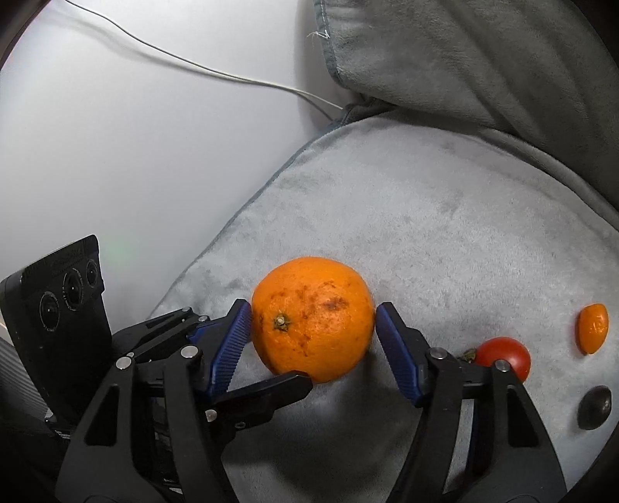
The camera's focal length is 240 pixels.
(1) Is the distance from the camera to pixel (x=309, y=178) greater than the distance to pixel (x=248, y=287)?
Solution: Yes
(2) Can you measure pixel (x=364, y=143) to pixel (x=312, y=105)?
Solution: 3.4 in
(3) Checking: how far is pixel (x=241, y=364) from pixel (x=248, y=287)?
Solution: 2.6 in
